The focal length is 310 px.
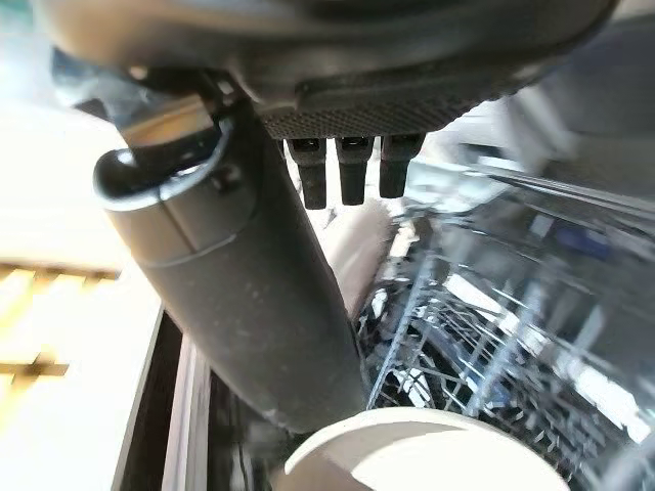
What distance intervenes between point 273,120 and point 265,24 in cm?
2.9

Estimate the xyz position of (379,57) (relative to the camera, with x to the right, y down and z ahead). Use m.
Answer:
(0.008, -0.030, 0.046)

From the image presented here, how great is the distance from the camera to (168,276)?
0.06 metres

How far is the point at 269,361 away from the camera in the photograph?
0.236 feet

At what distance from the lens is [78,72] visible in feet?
0.14

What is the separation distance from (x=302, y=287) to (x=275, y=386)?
2.9cm

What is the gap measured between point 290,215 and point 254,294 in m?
0.02

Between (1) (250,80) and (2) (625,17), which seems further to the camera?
(2) (625,17)

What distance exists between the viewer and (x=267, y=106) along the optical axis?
5.5 cm

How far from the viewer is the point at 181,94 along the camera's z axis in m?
0.05

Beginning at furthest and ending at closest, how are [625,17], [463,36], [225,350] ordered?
[625,17], [225,350], [463,36]

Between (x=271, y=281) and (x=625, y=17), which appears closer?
(x=271, y=281)

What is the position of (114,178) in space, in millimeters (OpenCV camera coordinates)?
(-35, -13, 51)

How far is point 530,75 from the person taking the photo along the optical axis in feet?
0.17

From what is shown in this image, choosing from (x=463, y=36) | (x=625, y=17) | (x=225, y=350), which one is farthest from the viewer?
(x=625, y=17)

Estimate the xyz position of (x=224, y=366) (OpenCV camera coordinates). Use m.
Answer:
(-0.024, 0.026, 0.073)

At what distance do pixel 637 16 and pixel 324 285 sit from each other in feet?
0.72

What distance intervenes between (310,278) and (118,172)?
0.04 metres

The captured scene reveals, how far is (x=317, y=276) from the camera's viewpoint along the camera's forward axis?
2.75 inches

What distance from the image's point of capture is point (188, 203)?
0.05 meters

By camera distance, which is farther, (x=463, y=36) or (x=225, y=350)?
(x=225, y=350)

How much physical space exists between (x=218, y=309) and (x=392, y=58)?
0.05 meters

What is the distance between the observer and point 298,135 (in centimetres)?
8.0
